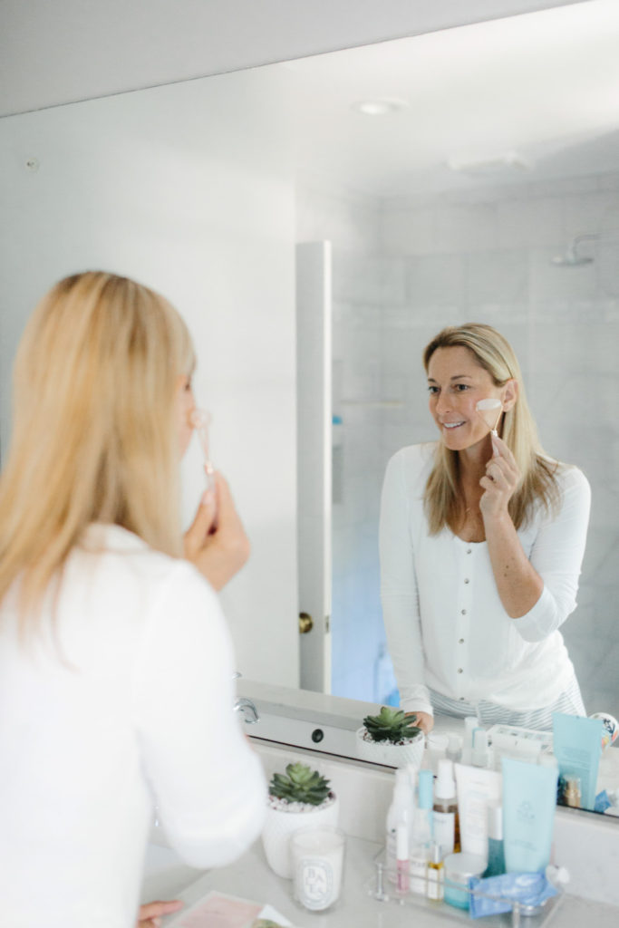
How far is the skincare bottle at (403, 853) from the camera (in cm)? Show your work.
Edge pixels: (402, 821), (402, 893)
True span ≈ 9.8 cm
Apparent span = 893 - 821 = 72 px
Focal length ≈ 850 px
Depth = focal length · true span / apparent span = 850 · 9.8 / 72 = 115.7 cm
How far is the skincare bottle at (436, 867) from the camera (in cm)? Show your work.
Edge pixels: (435, 841), (435, 901)
True span ≈ 8.0 cm
Apparent span = 901 - 841 = 60 px
Depth = focal length · true span / apparent span = 850 · 8.0 / 60 = 113.3 cm
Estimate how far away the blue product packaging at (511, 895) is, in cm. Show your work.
Edge pixels: (469, 903), (556, 889)
True span ≈ 11.2 cm
Apparent span = √((556 - 469)² + (903 - 889)²) = 88 px
Depth = focal length · true span / apparent span = 850 · 11.2 / 88 = 108.2 cm
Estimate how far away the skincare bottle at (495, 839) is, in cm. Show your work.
Edge pixels: (499, 801), (494, 876)
True span ≈ 9.9 cm
Apparent span = √((499 - 494)² + (876 - 801)²) = 75 px
Depth = focal length · true span / apparent span = 850 · 9.9 / 75 = 112.2 cm
